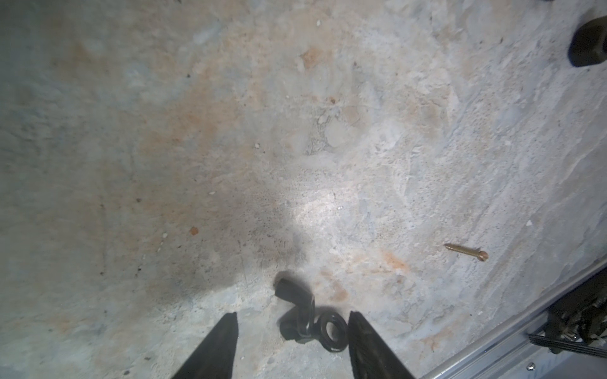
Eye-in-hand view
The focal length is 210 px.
TCP to the brass screw along tool axis: 6.6 centimetres
lateral correction for the brass screw: 14.7 centimetres right
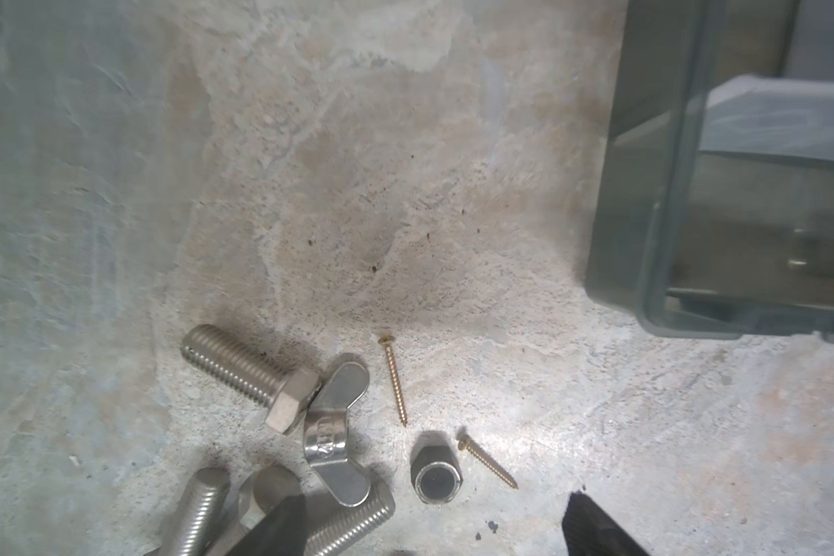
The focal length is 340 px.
TCP to the thin screw at (468,444) along tool axis: 5.2 centimetres
lateral correction for the thin screw at (468,444): 1.6 centimetres right
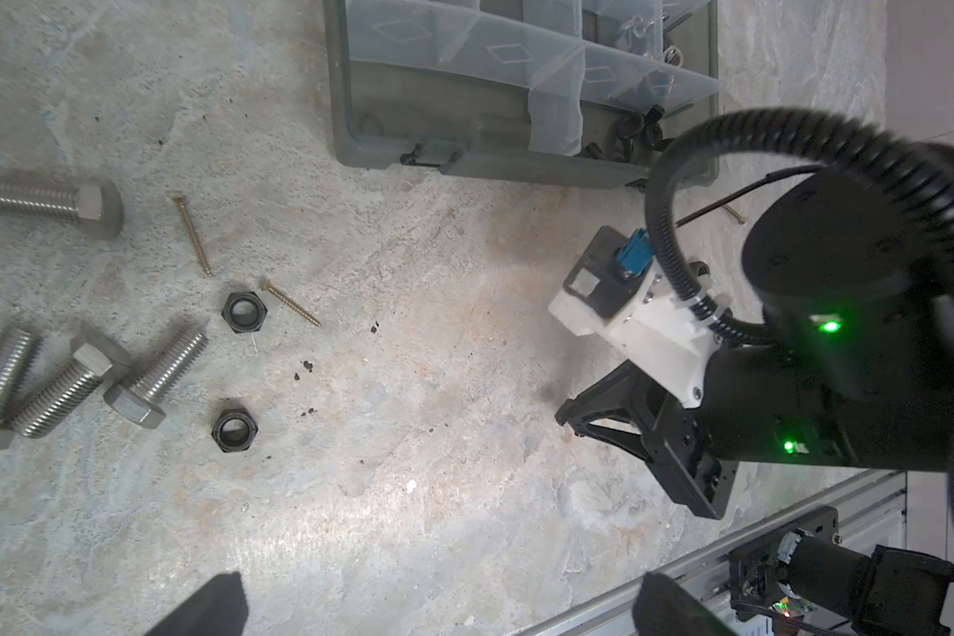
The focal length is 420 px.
TCP to the brass screw at (267,287) along tool axis: 16.9 centimetres
lateral correction for the brass screw at (267,287): 9.5 centimetres left
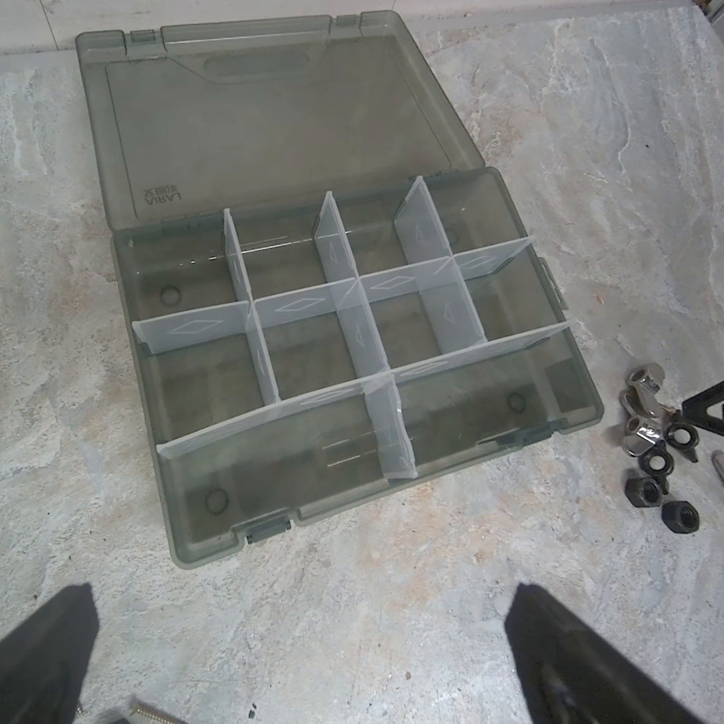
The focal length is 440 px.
TCP to the grey-green organizer case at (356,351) along tool axis: 23.0 centimetres
lateral correction for the grey-green organizer case: 4.3 centimetres right
